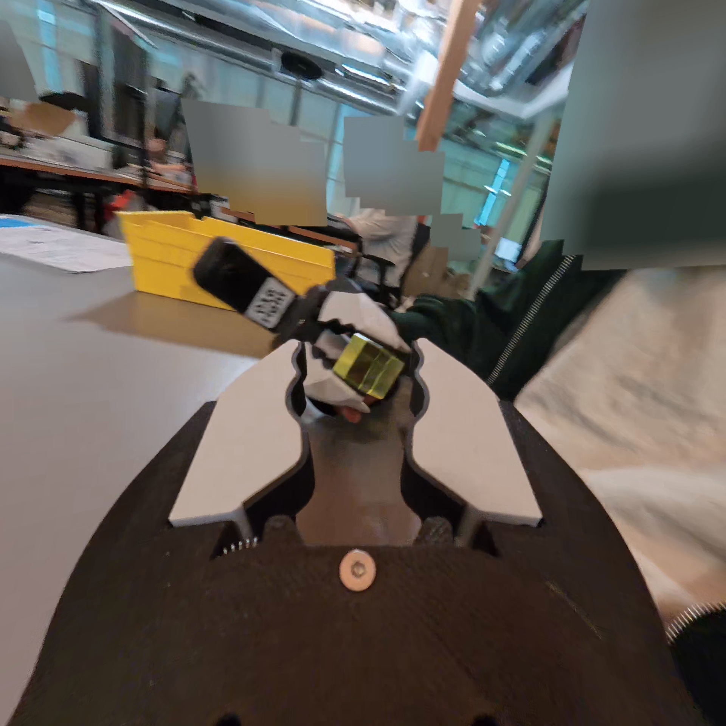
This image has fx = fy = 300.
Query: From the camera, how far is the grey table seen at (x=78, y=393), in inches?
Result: Close to 9.3 in.
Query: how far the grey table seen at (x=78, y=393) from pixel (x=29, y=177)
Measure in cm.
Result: 251.0 cm
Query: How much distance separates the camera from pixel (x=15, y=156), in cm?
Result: It's 172.8 cm away.
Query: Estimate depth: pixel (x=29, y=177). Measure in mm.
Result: 1745 mm from the camera.
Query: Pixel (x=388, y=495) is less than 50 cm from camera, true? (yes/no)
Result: yes
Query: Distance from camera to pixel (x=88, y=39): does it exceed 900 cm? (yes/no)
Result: no
